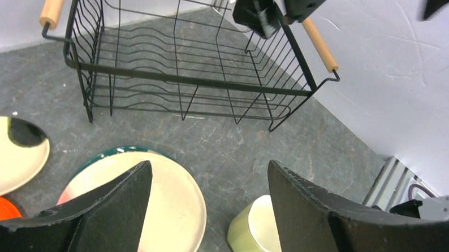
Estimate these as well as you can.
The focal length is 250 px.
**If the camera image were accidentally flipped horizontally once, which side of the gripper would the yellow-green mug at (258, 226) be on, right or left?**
left

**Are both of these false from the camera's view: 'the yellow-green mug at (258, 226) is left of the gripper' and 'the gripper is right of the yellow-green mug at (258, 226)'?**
yes

